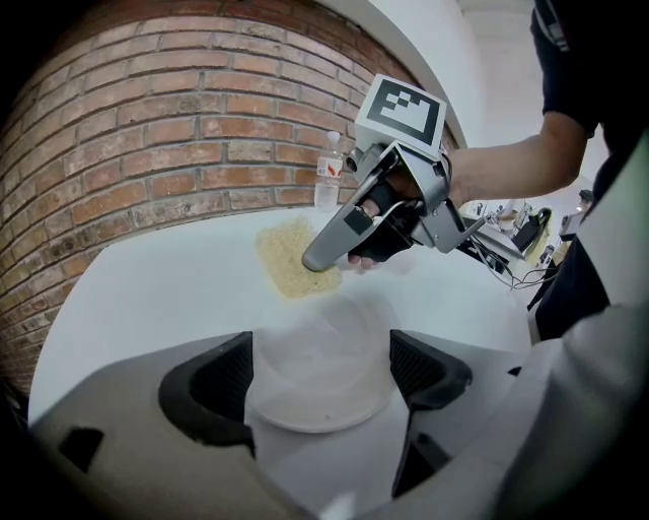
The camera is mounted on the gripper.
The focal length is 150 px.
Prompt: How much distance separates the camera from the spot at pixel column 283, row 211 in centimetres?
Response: 41.8 centimetres

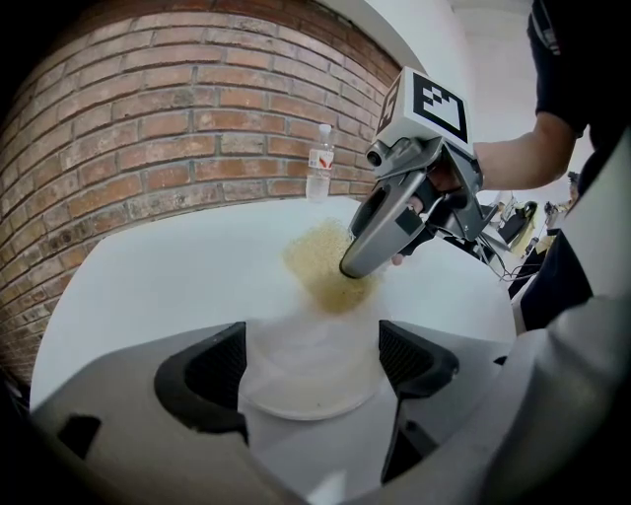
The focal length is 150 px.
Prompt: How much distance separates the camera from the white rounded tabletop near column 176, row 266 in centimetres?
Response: 15.6 centimetres

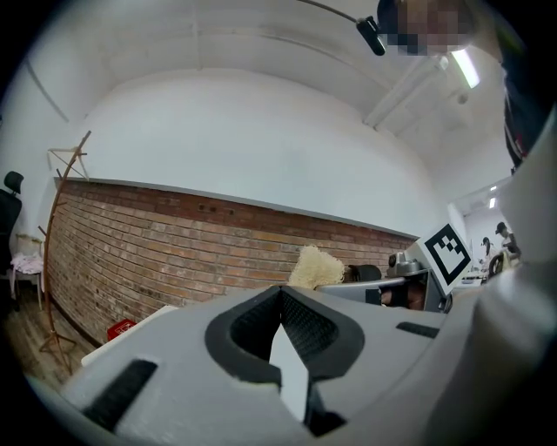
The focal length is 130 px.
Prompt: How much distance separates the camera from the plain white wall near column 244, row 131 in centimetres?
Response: 79.2 centimetres

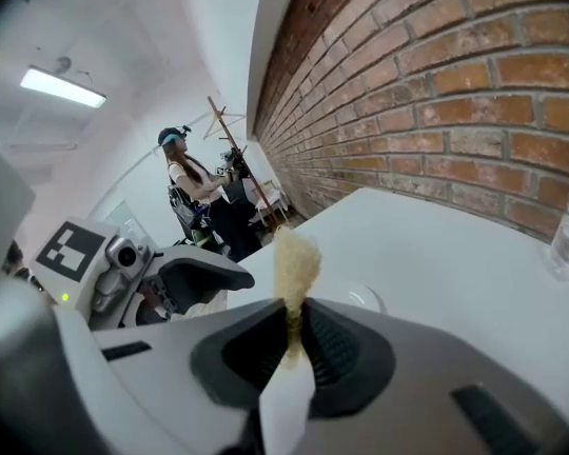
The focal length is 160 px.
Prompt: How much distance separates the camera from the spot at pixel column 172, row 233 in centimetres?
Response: 269.5 centimetres

